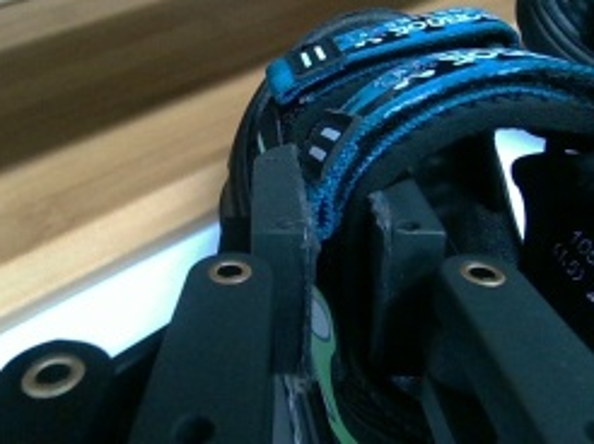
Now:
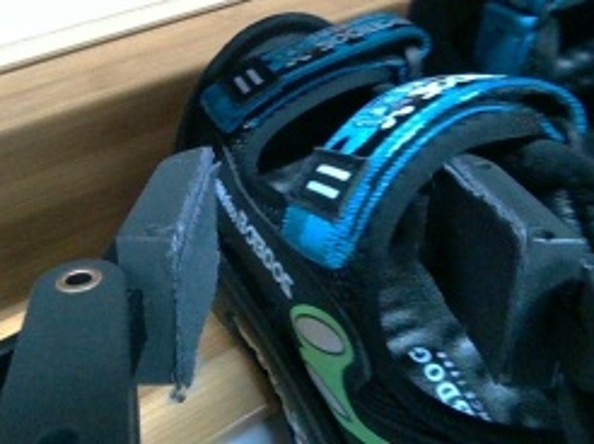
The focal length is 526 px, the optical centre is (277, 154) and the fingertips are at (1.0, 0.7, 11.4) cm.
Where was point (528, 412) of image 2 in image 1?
[340, 142]
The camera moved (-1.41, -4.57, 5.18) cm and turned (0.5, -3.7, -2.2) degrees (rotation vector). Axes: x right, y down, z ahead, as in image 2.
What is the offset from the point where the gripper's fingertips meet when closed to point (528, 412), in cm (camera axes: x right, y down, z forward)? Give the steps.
Same point in image 1: (340, 142)
Lens distortion: small
Without the rotation = (340, 142) rotated by (-0.5, 3.7, 2.2) degrees = (375, 150)
Shift in y = 150 − 412 = -262 px
Pixels from centre = 150 − 154 = -4 px
Depth = (focal length × move down − pixels from centre × move ahead) / shift = (526 × (-4.57) − (-4) × 5.18) / (-262) = (-2403.82 − (-20.72)) / (-262) = -2383.1 / (-262) = 9.1 cm
Right of the camera = (x − centre x) × depth / focal length = (528 − 277) × 9.1 / 526 = 4.3 cm
Down from the camera = (y − centre y) × depth / focal length = (412 − 154) × 9.1 / 526 = 4.5 cm
From the fingertips = (right, down, depth) − fingertips = (4.3, 4.5, 9.1) − (1.0, 0.7, 11.4) = (3.3, 3.8, -2.3) cm
Would closing now pinch that exact spot? no
